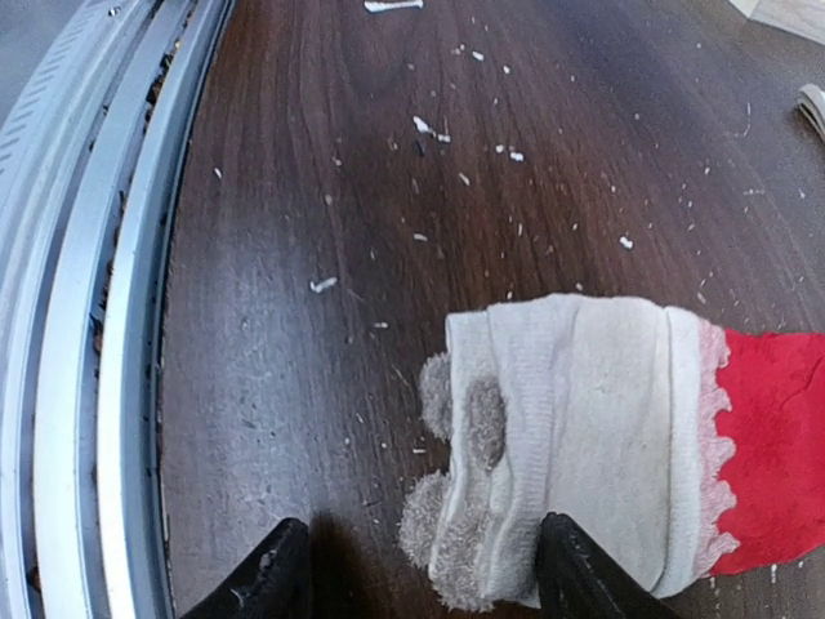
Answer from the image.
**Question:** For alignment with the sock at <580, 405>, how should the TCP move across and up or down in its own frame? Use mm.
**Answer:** Right 40 mm / up 22 mm.

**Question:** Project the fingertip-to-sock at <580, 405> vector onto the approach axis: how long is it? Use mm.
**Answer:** 23 mm.

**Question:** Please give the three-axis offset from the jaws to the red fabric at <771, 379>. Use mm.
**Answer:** Right 115 mm / up 21 mm / forward 29 mm.

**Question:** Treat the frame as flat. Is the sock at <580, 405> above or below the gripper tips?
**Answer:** Above.

